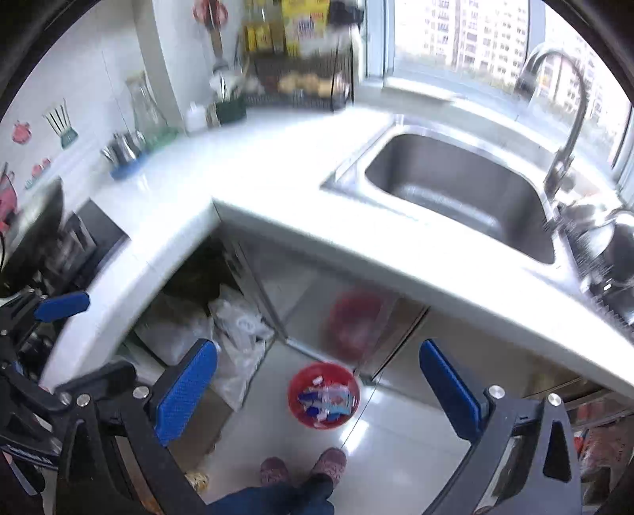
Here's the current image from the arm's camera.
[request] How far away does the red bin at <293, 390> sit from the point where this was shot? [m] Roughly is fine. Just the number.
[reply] 0.68
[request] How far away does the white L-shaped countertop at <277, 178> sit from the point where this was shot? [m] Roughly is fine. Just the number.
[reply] 0.36
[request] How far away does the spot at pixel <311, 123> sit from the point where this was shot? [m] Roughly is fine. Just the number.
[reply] 0.50
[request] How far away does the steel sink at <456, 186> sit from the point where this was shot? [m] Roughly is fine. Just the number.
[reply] 0.54
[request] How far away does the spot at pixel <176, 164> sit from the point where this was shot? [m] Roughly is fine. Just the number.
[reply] 0.45
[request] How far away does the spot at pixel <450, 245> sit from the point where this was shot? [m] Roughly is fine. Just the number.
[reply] 0.26
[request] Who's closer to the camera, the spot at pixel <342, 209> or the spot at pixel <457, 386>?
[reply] spot at pixel <457, 386>
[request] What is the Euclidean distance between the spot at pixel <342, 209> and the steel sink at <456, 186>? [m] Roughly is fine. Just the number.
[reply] 0.43
